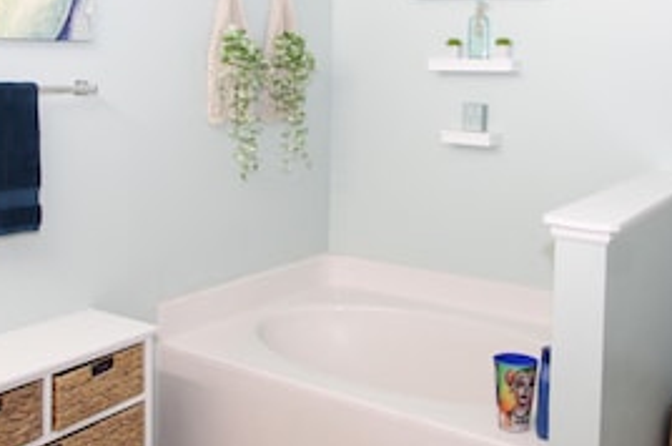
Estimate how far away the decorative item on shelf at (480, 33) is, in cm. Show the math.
Opposite edges: (479, 0), (479, 60)
True size: about 23.0 cm
Size in the image = 60 - 0 = 60 px
Focal length: about 840 px
Distance from the camera = focal length * true size / size in the image = 840 * 23.0 / 60 = 322.0 cm
